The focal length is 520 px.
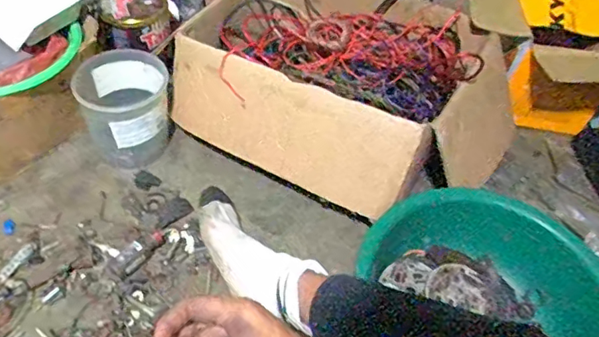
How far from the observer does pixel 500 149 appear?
1.036 metres

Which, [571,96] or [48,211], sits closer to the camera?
[48,211]

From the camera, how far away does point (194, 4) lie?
4.321 feet

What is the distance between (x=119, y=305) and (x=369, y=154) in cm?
45.3

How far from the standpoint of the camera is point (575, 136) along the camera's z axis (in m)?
1.138

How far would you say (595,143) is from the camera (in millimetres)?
1130

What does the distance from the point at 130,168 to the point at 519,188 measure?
745 mm

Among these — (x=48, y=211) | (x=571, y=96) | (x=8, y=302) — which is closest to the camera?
(x=8, y=302)

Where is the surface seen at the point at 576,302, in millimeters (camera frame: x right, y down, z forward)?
(391, 188, 790)

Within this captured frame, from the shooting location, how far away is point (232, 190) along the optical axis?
0.963 meters

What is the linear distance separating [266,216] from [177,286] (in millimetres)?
206

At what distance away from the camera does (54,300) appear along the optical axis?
2.557ft

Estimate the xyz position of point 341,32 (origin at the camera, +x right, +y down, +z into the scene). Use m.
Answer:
(0.073, -0.241, 0.911)

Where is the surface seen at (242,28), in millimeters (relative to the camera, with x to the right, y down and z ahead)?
(-111, -270, 977)

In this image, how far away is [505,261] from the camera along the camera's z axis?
2.719 feet

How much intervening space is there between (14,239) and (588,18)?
3.934 feet

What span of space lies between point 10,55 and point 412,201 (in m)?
0.704

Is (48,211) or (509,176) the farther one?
(509,176)

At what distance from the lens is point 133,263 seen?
815 mm

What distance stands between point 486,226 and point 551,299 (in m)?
0.132

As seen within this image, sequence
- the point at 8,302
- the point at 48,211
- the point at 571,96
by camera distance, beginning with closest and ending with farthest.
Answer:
the point at 8,302 → the point at 48,211 → the point at 571,96

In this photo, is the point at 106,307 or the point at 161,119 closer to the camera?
the point at 106,307

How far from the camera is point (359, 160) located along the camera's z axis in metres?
0.848
